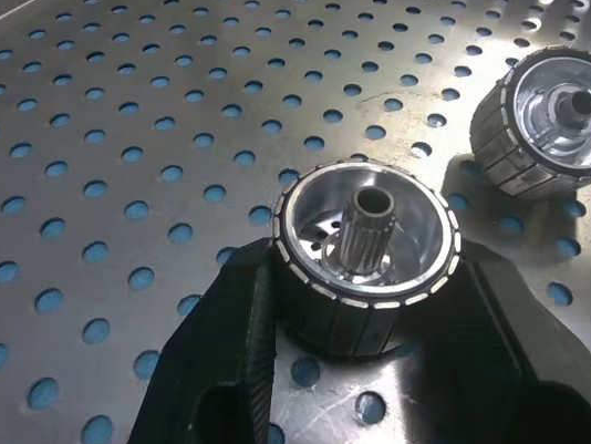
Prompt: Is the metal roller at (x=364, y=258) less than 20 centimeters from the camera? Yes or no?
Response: Yes

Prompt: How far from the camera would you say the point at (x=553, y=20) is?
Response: 18.0 centimeters

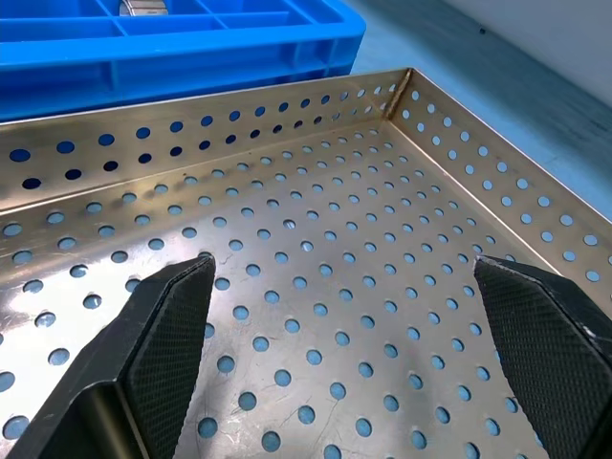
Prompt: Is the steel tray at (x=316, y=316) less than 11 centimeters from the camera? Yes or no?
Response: No

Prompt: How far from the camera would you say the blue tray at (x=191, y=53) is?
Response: 15.2 centimeters

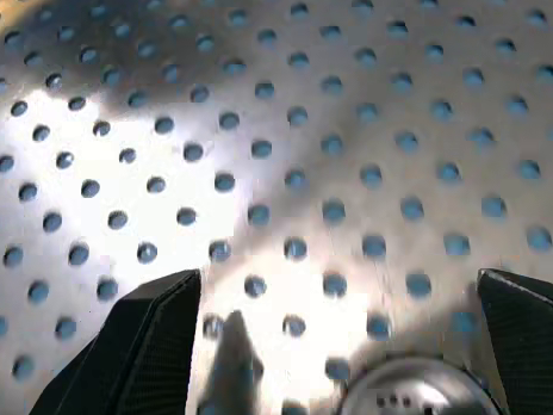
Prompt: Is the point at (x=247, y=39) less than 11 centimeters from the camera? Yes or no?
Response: No

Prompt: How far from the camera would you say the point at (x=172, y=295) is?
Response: 8.6 centimeters

